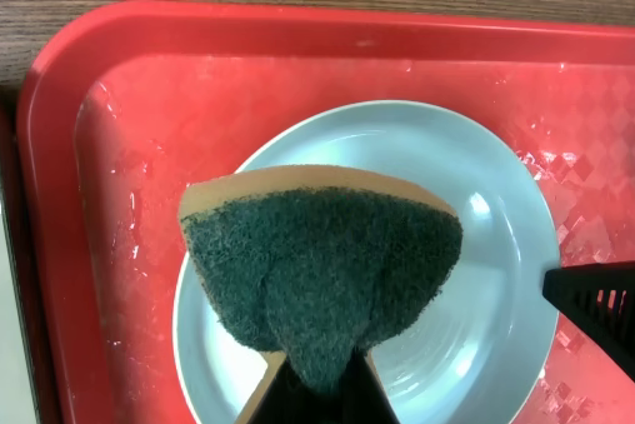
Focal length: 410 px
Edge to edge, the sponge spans 35 mm.
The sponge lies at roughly 78 mm from the camera.
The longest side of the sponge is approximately 52 mm.
